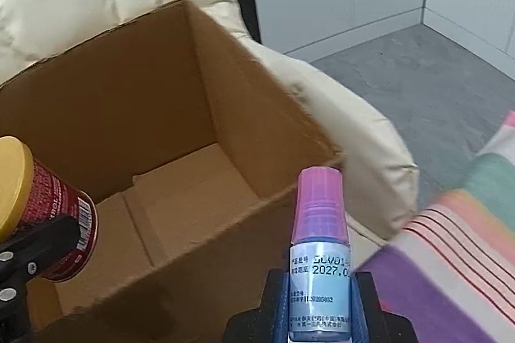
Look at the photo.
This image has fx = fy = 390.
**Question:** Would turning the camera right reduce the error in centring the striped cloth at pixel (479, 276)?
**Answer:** yes

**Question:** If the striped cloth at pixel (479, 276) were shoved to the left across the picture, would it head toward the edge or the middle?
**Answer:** the middle

